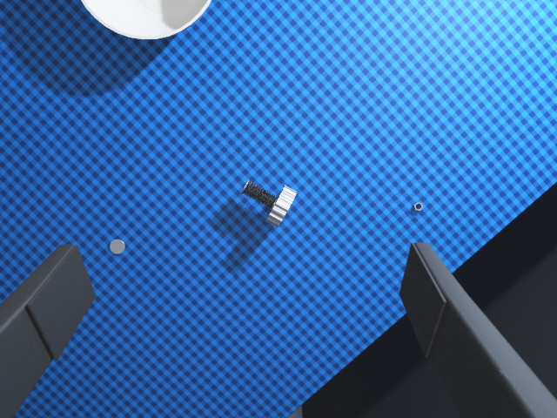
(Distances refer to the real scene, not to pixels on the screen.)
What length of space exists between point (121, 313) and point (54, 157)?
20.9 cm

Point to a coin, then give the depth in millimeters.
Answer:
(117, 246), 439 millimeters

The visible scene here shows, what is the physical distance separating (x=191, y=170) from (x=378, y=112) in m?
0.235

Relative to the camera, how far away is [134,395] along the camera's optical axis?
46.2cm

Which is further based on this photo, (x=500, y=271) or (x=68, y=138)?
(x=500, y=271)

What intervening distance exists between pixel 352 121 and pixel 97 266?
36.2cm

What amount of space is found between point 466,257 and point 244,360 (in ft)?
1.015

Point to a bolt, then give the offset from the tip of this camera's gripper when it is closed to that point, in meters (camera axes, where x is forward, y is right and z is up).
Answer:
(270, 200), offset (0.286, 0.001, 0.030)

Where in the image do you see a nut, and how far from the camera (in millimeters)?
[420, 205], 430 millimeters

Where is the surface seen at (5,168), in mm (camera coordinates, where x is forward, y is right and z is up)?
(432, -333, 49)

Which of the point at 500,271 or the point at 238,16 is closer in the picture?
the point at 238,16

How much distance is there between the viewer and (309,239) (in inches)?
17.27

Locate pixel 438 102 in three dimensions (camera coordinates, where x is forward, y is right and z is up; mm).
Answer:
(421, 189, 126)

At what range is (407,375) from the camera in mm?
786

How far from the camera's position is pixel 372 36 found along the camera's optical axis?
0.413 meters

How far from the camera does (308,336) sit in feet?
1.482

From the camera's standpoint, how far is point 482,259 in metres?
0.916

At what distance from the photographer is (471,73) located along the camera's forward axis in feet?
1.368

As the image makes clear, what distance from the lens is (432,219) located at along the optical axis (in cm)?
43.5
